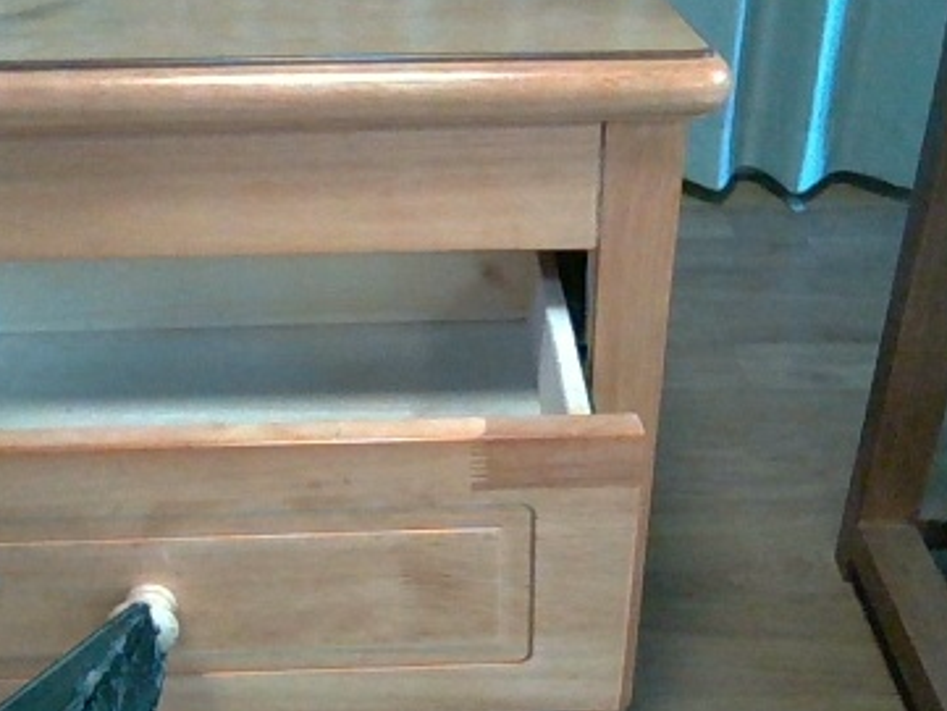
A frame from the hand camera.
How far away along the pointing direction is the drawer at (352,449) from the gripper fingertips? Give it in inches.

9.1

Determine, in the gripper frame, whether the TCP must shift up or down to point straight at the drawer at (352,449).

down

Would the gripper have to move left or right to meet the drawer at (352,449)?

left

